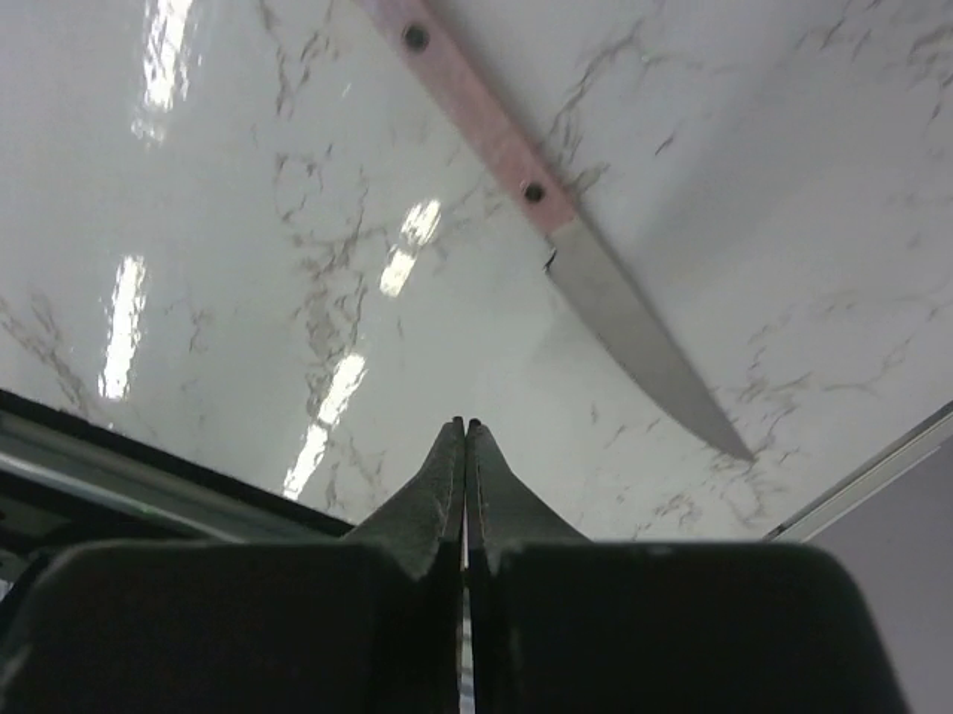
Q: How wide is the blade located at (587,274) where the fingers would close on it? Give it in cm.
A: 1.7 centimetres.
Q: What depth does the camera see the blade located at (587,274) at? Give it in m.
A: 0.172 metres.
